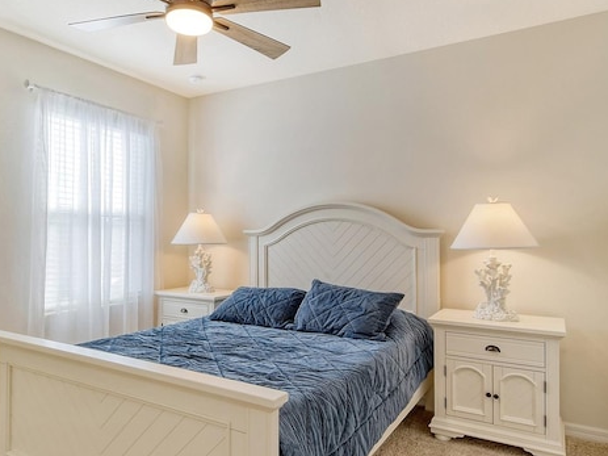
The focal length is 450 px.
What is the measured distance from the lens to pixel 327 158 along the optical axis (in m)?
3.73

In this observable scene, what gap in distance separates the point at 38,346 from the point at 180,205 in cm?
264

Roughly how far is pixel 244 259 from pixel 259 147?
102 centimetres

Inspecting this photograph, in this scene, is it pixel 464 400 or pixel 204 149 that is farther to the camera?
pixel 204 149

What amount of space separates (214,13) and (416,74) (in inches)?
68.2

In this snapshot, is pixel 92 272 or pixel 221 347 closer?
pixel 221 347

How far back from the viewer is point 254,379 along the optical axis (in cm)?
185

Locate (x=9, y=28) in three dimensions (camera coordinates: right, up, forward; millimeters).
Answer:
(-1964, 1330, 2947)

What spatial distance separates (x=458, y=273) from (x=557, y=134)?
107 cm

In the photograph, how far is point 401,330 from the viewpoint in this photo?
279 cm

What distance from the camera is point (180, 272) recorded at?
14.3 ft

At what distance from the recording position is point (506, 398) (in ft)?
8.51

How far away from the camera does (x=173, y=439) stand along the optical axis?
4.92 ft

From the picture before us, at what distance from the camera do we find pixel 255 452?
1322 millimetres

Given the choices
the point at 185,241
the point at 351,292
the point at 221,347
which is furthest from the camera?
the point at 185,241

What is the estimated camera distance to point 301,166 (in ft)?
12.6

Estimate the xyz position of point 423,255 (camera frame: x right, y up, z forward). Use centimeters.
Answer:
(84, -20, 322)

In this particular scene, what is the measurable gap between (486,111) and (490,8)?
65 cm

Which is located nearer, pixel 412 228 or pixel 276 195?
pixel 412 228

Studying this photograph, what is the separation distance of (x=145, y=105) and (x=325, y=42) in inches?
68.8

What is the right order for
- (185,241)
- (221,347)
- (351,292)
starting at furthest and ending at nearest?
(185,241) > (351,292) > (221,347)

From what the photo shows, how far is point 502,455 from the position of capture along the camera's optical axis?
254 centimetres

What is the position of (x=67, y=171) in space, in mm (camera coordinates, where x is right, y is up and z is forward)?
(-1760, 419, 3276)
